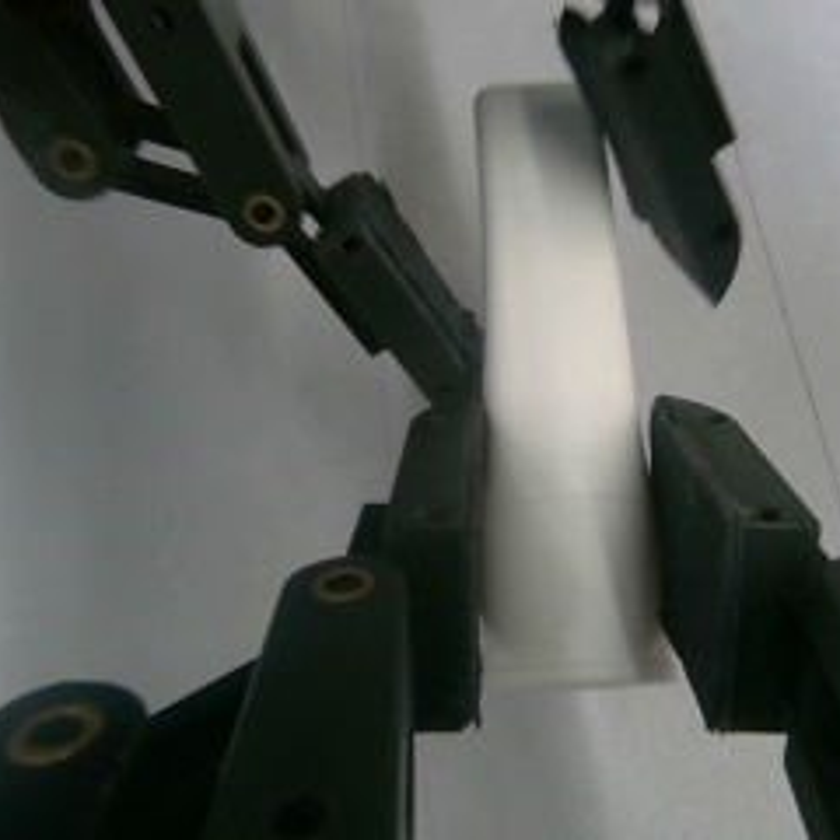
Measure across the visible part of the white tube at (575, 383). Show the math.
Real size: about 1.6 cm
Edge pixels: (484, 394), (630, 378)
Size in the image = sqrt((630 - 484)^2 + (394 - 378)^2) = 147 px
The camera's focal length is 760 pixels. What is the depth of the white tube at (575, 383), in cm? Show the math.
Depth = focal length * real size / size in the image = 760 * 1.6 / 147 = 8.3 cm
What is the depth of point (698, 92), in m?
0.10
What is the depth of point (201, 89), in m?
0.09
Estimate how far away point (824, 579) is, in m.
0.07
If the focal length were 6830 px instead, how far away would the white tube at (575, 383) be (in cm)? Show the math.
Depth = focal length * real size / size in the image = 6830 * 1.6 / 147 = 74.3 cm
